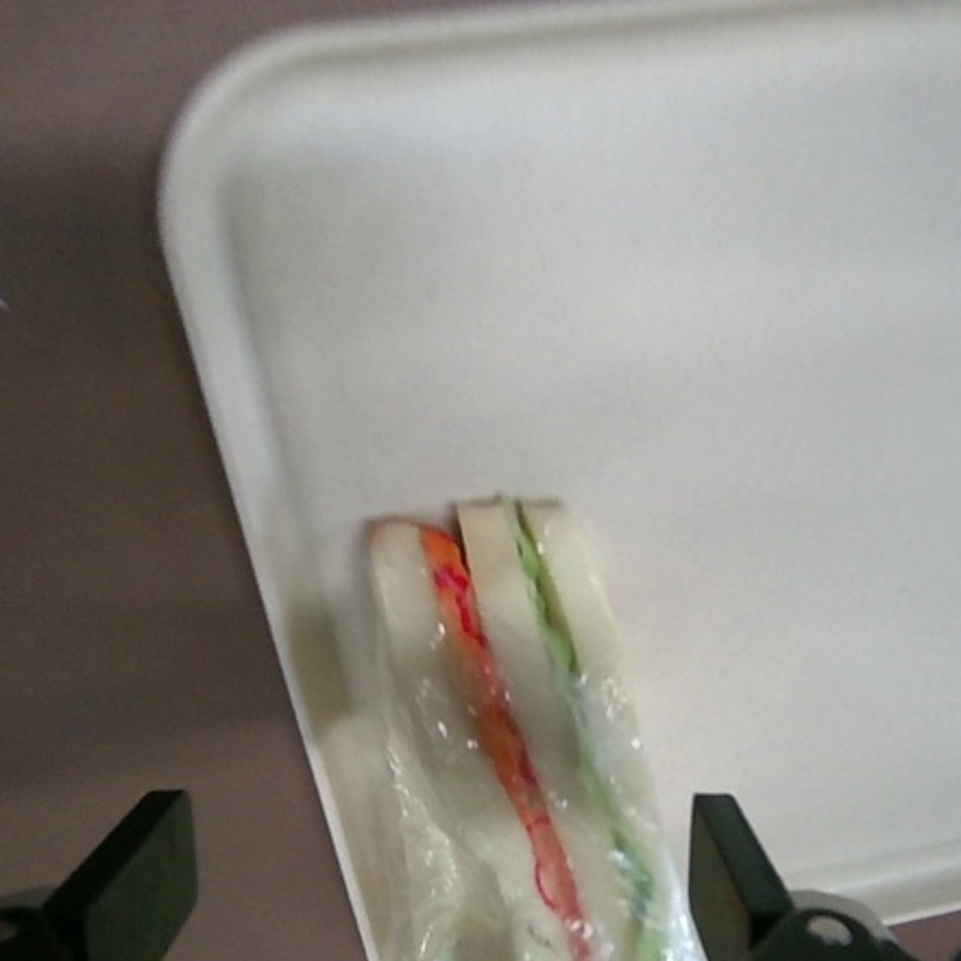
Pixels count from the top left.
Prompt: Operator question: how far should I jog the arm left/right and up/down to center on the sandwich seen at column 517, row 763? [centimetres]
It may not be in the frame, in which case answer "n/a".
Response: right 1.3 centimeters / up 0.4 centimeters

